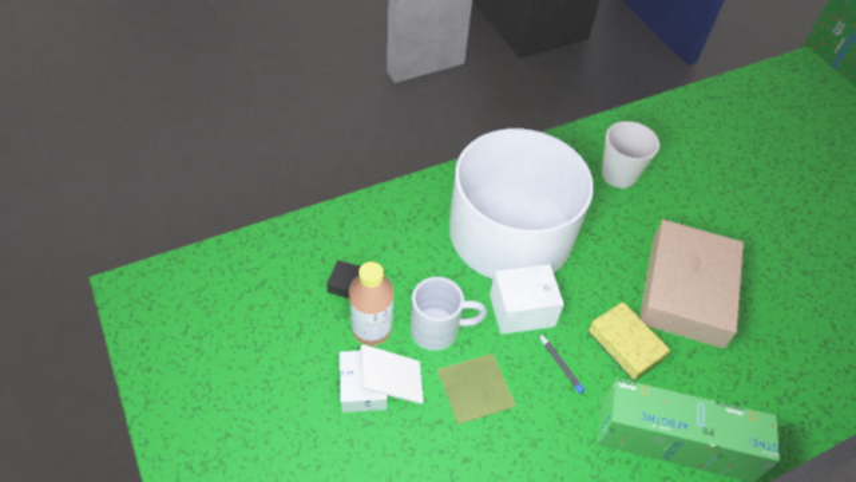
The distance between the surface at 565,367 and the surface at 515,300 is 12 centimeters.
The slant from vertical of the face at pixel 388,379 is 54 degrees.
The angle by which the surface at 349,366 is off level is 0 degrees.
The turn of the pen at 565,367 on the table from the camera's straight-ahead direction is 34 degrees.
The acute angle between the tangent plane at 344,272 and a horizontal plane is 0 degrees.
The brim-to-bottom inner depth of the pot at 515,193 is 13 centimeters.
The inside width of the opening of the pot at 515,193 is 20 centimeters.
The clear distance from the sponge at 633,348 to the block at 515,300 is 5 centimeters.
